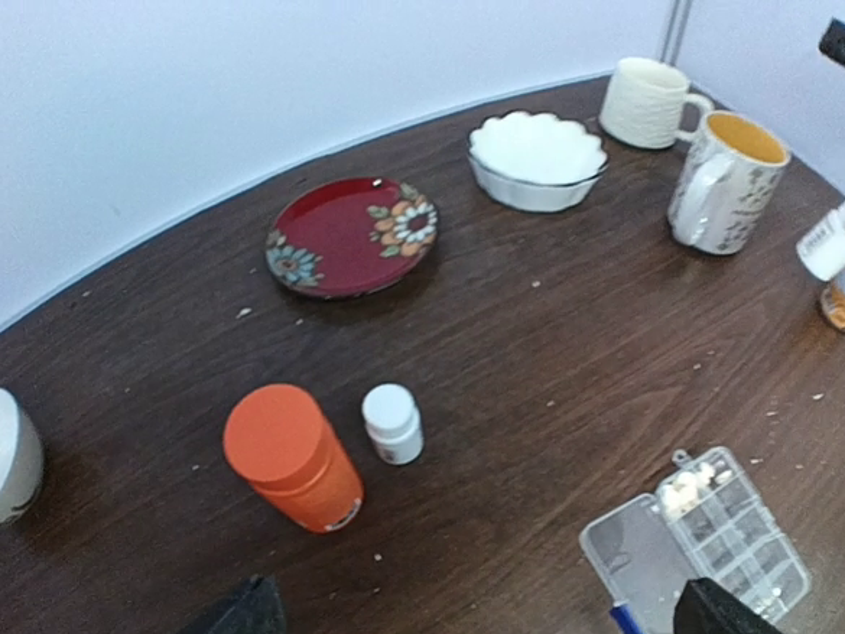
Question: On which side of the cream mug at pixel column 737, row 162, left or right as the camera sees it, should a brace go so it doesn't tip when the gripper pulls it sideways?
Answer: Left.

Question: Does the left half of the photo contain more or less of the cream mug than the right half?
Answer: Less.

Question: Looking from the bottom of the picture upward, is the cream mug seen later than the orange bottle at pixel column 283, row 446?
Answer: Yes.

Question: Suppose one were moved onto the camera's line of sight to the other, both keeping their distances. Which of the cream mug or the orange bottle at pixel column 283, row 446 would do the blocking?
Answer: The orange bottle.

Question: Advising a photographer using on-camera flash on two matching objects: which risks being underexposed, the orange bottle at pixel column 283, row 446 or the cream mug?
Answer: The cream mug.

